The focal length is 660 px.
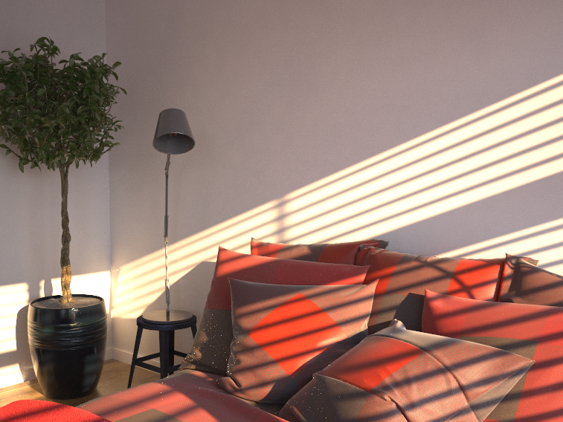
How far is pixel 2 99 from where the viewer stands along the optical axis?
11.1 feet

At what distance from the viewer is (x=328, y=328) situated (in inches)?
96.7

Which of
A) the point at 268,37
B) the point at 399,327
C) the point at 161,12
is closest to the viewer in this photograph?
the point at 399,327

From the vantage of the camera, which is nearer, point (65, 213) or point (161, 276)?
point (65, 213)

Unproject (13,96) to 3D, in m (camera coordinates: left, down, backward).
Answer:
(1.38, -0.59, -3.47)

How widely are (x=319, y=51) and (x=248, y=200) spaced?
2.91 feet

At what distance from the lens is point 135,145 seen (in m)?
4.24

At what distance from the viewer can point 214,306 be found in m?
2.85

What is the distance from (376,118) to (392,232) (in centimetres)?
53

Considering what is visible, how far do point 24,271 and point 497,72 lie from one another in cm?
292

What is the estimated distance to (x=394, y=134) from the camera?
9.92ft

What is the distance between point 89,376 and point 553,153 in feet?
8.98

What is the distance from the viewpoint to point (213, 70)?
3754 mm

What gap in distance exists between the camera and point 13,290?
3.97 meters

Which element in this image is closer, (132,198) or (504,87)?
(504,87)

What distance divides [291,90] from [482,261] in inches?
54.4

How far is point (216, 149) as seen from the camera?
3.77m

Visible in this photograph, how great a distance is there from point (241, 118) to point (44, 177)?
1.35m

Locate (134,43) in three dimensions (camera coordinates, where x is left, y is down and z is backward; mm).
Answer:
(915, -1040, -4191)

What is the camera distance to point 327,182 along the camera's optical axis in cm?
328

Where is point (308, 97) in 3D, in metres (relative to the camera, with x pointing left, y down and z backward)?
(-0.14, -0.57, -3.33)

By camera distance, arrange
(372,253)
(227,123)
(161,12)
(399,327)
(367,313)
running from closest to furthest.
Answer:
(399,327) → (367,313) → (372,253) → (227,123) → (161,12)
